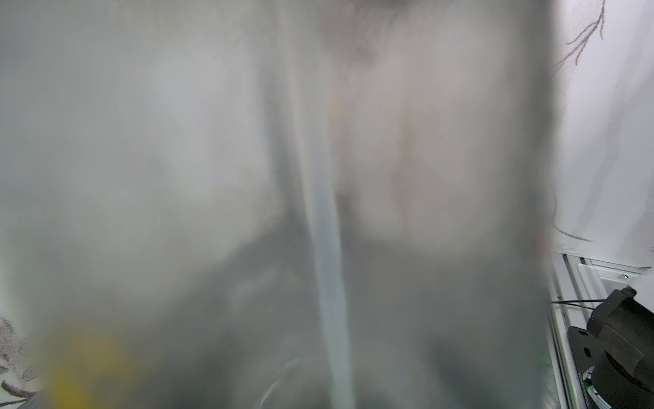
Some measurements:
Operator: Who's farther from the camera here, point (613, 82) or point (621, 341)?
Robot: Point (613, 82).
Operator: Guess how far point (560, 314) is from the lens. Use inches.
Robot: 16.6 in.
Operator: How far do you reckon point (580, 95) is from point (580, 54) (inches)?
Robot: 2.5 in.
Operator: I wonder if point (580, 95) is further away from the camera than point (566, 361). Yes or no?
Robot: Yes.
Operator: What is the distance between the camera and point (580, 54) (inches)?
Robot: 16.6 in.
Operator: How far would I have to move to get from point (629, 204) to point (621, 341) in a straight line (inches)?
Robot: 14.7 in.
